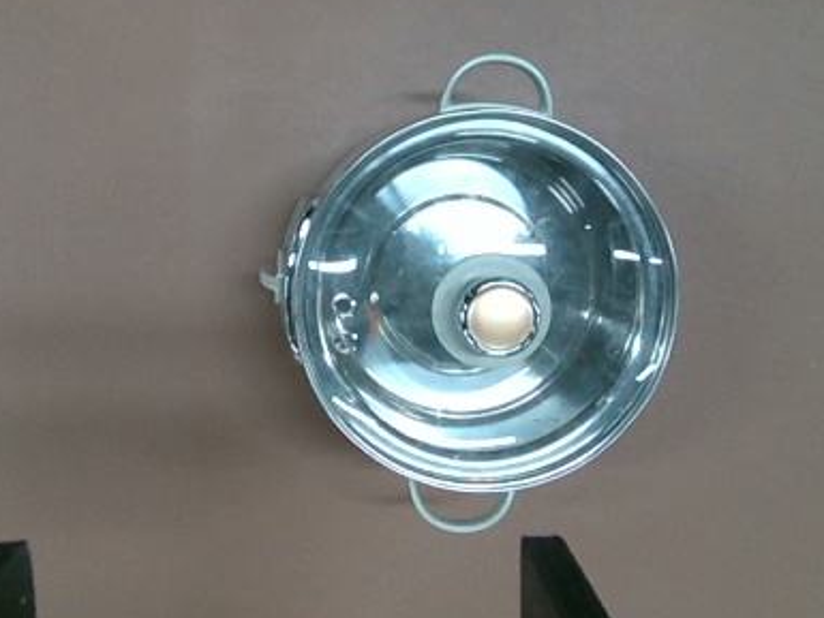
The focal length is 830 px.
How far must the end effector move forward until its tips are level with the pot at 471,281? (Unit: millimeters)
Approximately 319 millimetres
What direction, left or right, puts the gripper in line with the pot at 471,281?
Right
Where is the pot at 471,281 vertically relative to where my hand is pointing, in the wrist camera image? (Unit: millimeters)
6 millimetres up
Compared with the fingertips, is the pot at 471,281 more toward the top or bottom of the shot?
Top
